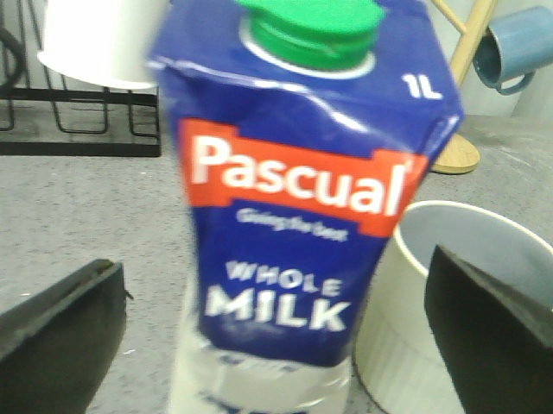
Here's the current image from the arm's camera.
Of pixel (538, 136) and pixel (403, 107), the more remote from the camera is pixel (538, 136).
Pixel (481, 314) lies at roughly 9.5 cm from the camera.
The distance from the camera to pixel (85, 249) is 29.3 cm.
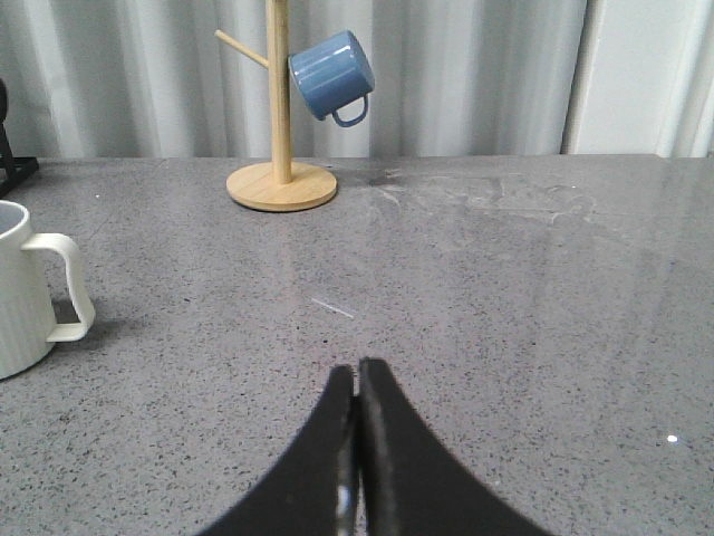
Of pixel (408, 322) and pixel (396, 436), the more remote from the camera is pixel (408, 322).
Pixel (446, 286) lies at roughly 44.7 cm from the camera.
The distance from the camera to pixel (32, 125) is 72.8 cm.
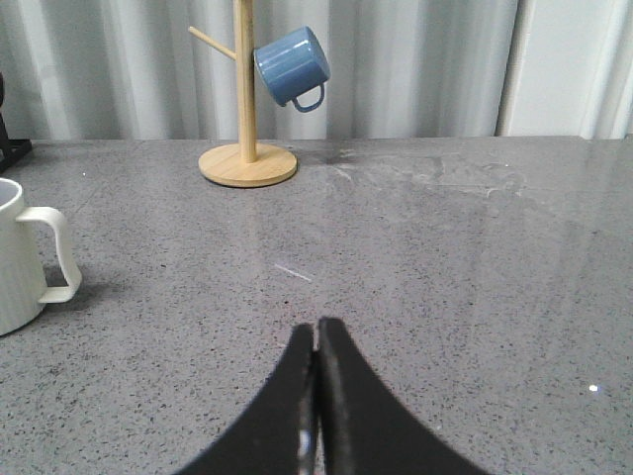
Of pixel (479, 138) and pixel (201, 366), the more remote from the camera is pixel (479, 138).
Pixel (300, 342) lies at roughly 10.2 cm from the camera.
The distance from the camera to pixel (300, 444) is 6.8 cm.
